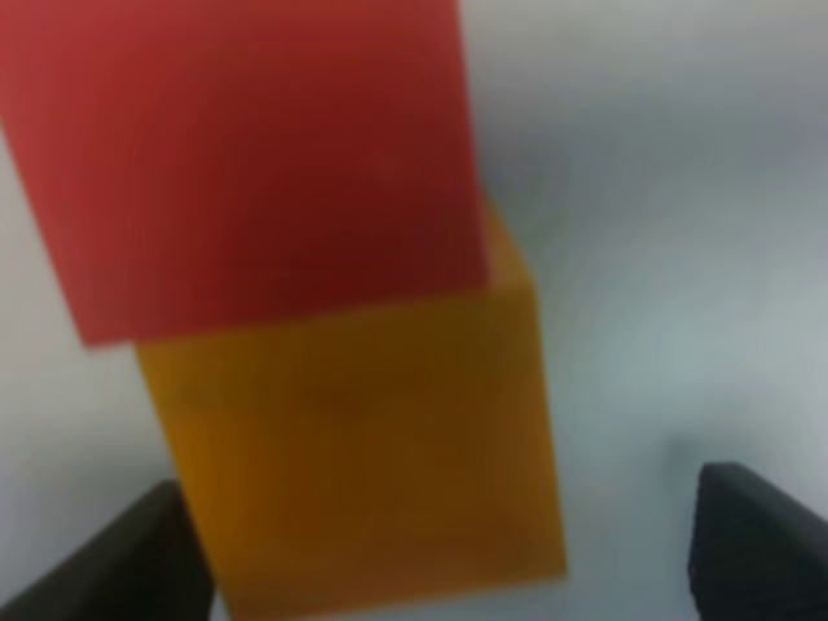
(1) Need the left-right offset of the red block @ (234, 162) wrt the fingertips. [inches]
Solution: left: 0.9 in
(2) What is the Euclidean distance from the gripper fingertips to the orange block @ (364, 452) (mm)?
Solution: ~32 mm
